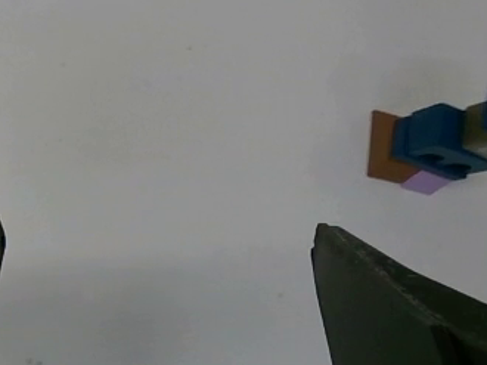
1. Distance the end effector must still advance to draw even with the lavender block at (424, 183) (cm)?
around 18.7 cm
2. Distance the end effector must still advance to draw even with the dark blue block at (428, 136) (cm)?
around 17.8 cm
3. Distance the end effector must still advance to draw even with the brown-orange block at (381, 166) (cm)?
around 18.7 cm
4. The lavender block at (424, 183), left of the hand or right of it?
right
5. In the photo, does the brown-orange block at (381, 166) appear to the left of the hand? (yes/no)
no
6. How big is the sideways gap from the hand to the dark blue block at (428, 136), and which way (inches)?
right by 6.7 in
